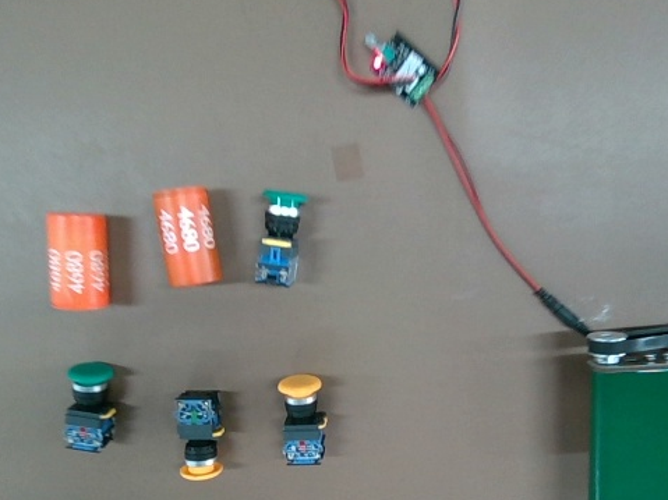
The depth of the orange cylinder at pixel <184, 219> is 44.2 cm.
The true length of the orange cylinder at pixel <184, 219>, not its pixel size, is 7.9 cm.
From the image, the width of the orange cylinder at pixel <184, 219> is estimated at 4.3 cm.
